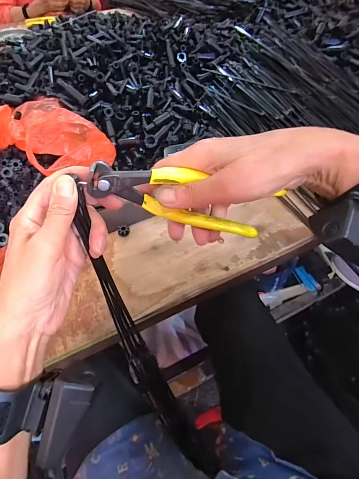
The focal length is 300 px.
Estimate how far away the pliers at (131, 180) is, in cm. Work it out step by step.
Edge pixels: (86, 188), (257, 231)
Physical span across the view ~ 15.1 cm
Span in pixels = sqrt((257 - 86)**2 + (231 - 188)**2) = 176 px
Distance from the camera = focal length * physical span / span in pixels = 300 * 15.1 / 176 = 25.7 cm
